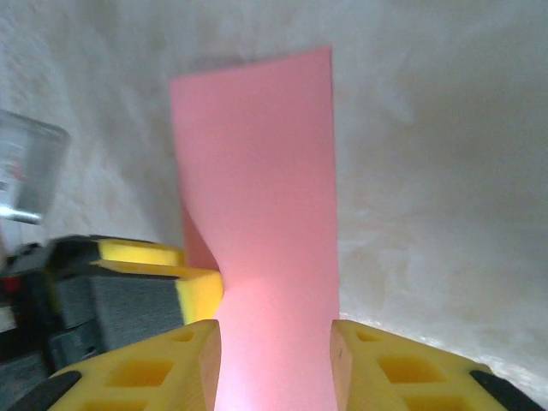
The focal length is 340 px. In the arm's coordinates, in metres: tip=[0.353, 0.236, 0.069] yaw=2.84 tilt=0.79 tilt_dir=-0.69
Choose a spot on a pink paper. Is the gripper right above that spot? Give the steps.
Pink paper: pixel (253, 124)
Where the gripper would land: (376, 276)
Gap right in the image ≈ -0.067 m
Gap up in the image ≈ 0.063 m
Image right, in the arm's axes = (cos(yaw), sin(yaw)) = (cos(2.84), sin(2.84)) = (-0.955, 0.297)
Image up, in the arm's axes = (-sin(yaw), cos(yaw)) = (-0.297, -0.955)
Move = gap right · image right + gap up · image up = -0.067 · (-0.955, 0.297) + 0.063 · (-0.297, -0.955) = (0.045, -0.080) m
Target = tip + move = (0.353, 0.236) + (0.045, -0.080) = (0.398, 0.156) m
Length of the move = √(0.045² + (-0.080)²) = 0.092 m
Lined up (within 0.02 m)? 0.092 ≥ 0.02, so no
